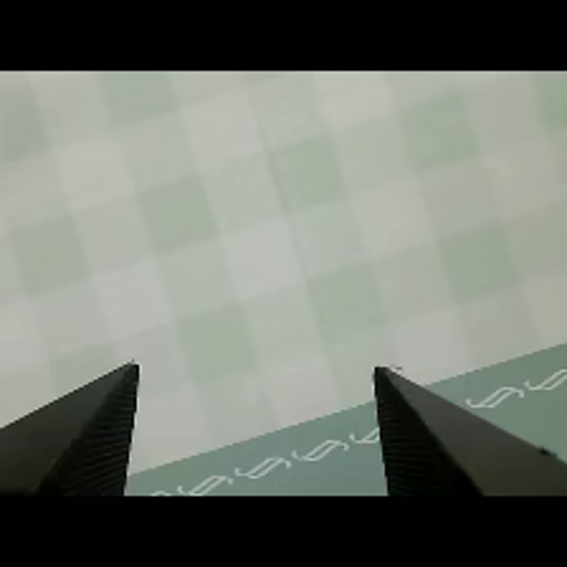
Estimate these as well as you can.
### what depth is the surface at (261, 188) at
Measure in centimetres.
Roughly 34.8 cm

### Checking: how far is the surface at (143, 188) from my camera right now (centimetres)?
Roughly 34.9 cm

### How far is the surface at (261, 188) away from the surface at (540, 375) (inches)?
Roughly 7.5 in

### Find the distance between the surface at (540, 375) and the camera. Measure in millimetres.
Roughly 346 mm

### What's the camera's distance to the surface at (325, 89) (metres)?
Roughly 0.346 m

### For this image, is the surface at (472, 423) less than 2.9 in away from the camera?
No

